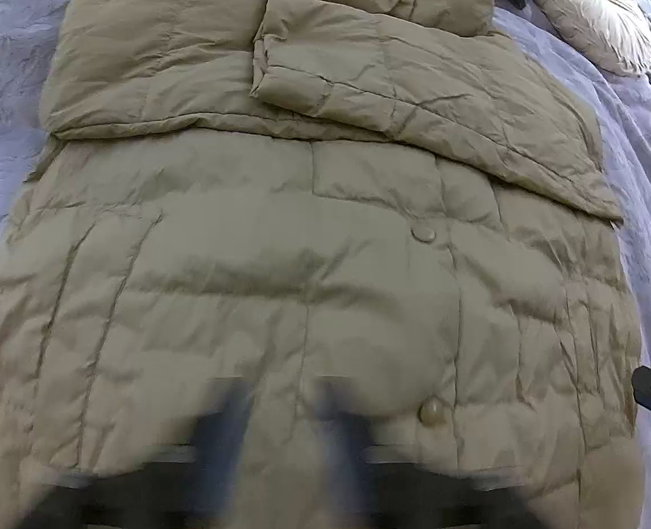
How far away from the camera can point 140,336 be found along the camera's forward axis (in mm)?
138

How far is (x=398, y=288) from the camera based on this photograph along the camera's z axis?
175mm

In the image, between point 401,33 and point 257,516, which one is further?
point 401,33

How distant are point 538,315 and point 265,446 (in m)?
0.18

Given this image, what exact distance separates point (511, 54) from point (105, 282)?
427mm

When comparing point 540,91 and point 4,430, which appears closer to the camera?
point 4,430

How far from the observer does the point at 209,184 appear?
0.18 meters

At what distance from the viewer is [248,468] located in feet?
0.41

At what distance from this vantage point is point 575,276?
228mm

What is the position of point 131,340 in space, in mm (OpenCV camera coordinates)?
(-86, 33, 136)

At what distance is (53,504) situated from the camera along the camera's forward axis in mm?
42

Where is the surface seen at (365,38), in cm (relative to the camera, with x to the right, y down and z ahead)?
(3.7, -18.1, 23.9)

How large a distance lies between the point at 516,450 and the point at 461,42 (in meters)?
0.34

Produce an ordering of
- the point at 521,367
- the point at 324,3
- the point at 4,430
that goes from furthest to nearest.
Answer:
the point at 324,3 > the point at 521,367 > the point at 4,430

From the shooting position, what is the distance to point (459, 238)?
0.20 metres

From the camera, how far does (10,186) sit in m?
0.19

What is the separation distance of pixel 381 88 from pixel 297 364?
0.18 meters

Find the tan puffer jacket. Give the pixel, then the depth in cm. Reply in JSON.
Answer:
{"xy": [296, 249], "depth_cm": 16.9}
